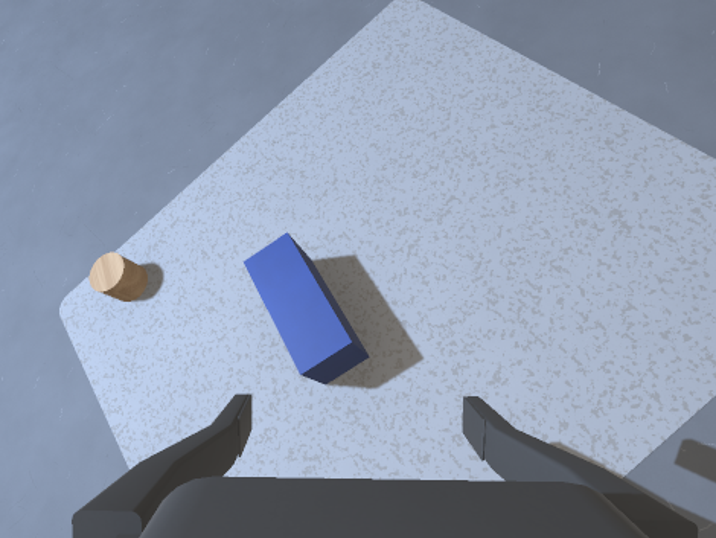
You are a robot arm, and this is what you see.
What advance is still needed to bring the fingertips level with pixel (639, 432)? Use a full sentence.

To be level with pixel (639, 432), the gripper must still advance 8.4 cm.

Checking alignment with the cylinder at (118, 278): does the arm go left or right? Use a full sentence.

The lateral correction needed for the cylinder at (118, 278) is to the left.

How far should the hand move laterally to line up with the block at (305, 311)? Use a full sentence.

Laterally, the block at (305, 311) lies away from the gripper tips by 2.4 cm left.

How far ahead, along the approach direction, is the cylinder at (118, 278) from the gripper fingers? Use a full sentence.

The cylinder at (118, 278) lies ahead of the gripper tips, along the gripper axis, by 20.1 cm.

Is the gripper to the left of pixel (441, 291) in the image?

Yes

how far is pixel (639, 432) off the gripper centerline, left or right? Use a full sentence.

Compared with the fingertips, pixel (639, 432) sits off to the side by 15.9 cm right.

